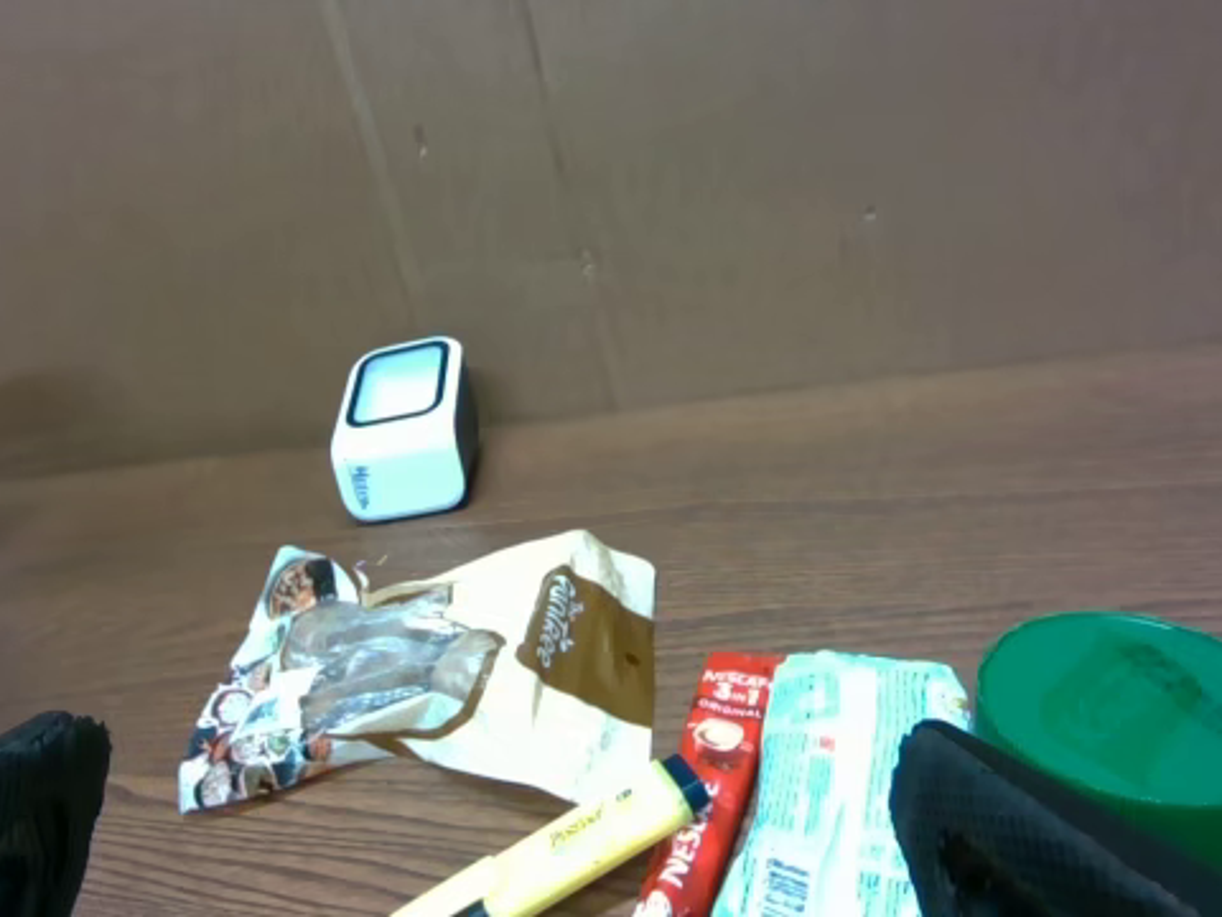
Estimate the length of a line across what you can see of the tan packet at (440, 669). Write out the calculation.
Real span ≈ 20.7 cm
Endpoints: (228, 677), (653, 663)
Apparent span = √((653 - 228)² + (677 - 663)²) = 425 px
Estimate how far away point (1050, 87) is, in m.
0.473
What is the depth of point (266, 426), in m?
0.791
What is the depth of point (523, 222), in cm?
60.8
